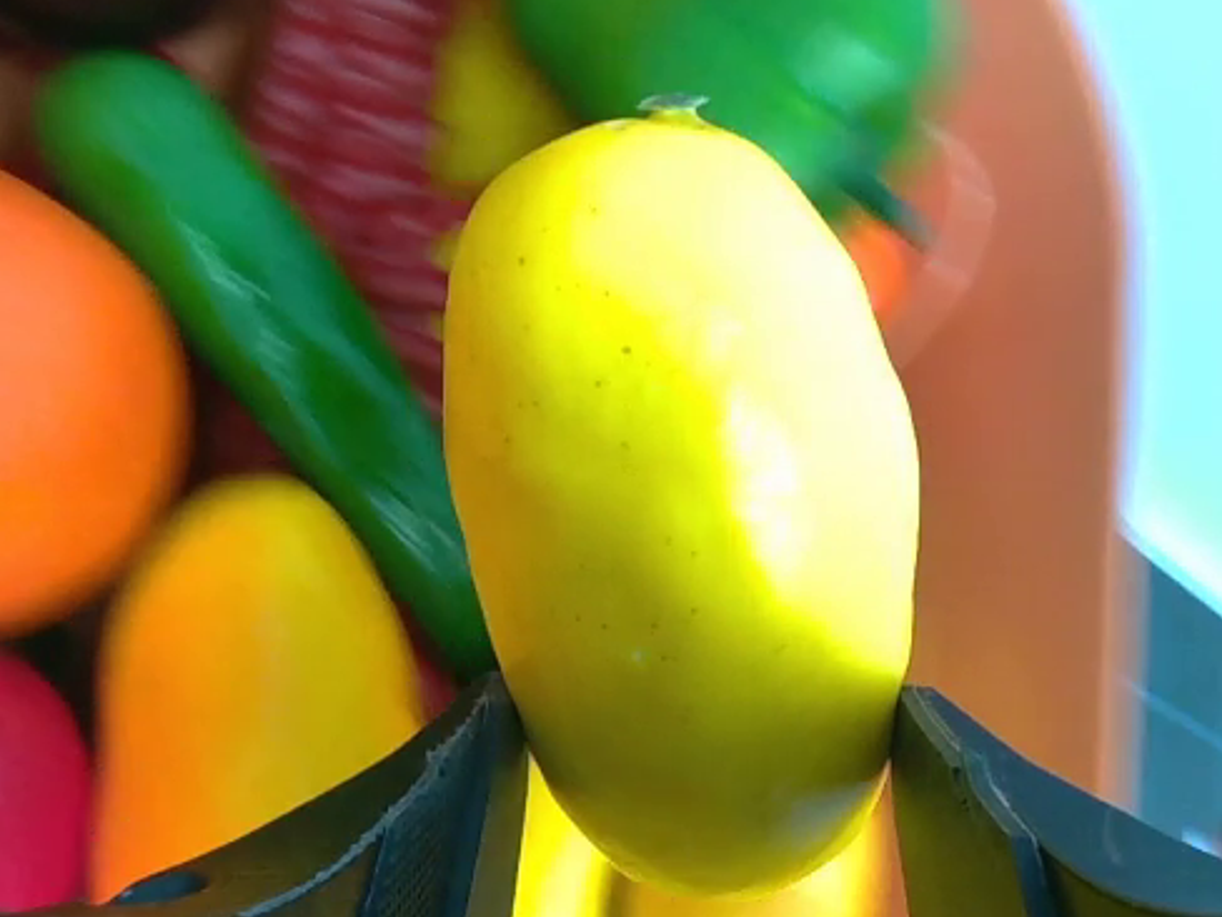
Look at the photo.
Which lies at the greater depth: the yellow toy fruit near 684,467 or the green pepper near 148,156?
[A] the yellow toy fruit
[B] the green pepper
B
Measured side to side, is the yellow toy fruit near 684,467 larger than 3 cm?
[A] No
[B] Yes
B
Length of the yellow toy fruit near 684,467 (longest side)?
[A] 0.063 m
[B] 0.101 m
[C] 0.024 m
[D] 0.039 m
B
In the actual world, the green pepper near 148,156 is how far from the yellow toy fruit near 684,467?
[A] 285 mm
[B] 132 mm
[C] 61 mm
B
